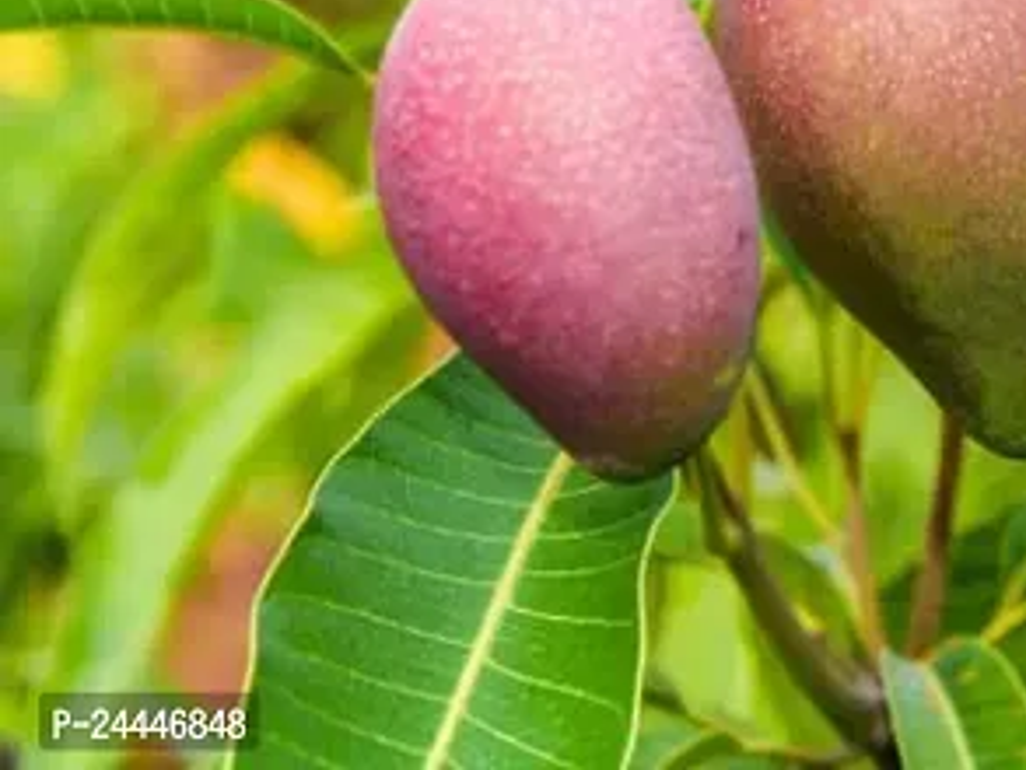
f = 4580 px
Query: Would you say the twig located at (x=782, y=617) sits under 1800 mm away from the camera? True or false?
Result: True.
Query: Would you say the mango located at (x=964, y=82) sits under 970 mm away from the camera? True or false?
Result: True.
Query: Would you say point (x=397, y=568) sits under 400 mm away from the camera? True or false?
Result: False.
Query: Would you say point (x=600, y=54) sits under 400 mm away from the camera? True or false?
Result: False.
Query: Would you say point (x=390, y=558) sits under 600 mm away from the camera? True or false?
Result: False.
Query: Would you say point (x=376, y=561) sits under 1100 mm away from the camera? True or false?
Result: True.
